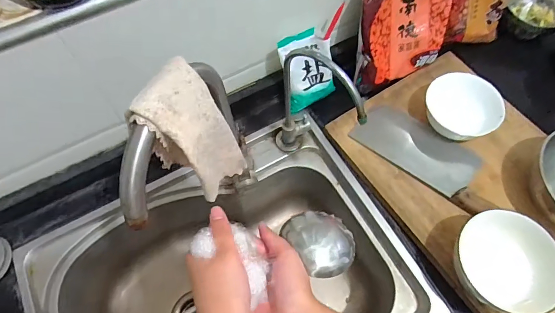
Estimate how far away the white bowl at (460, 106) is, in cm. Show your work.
Edges: (425, 106), (505, 106)
Real size ~ 13.4 cm
Size in pixels = 505 - 425 = 80 px
Focal length ~ 370 px
Depth = focal length * real size / size in pixels = 370 * 13.4 / 80 = 62.0 cm
